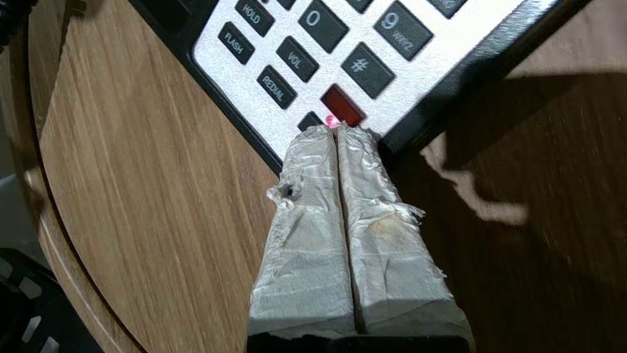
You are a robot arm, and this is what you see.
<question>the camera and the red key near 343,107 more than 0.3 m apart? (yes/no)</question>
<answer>no</answer>
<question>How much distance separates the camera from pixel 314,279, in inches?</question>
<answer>about 2.8 in</answer>
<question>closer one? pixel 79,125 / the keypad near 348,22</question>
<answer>the keypad near 348,22</answer>
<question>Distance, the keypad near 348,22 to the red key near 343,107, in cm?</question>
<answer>about 2.7 cm</answer>
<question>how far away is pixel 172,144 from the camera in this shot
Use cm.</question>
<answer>about 20.5 cm</answer>
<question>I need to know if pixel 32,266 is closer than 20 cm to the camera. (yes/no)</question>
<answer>no</answer>
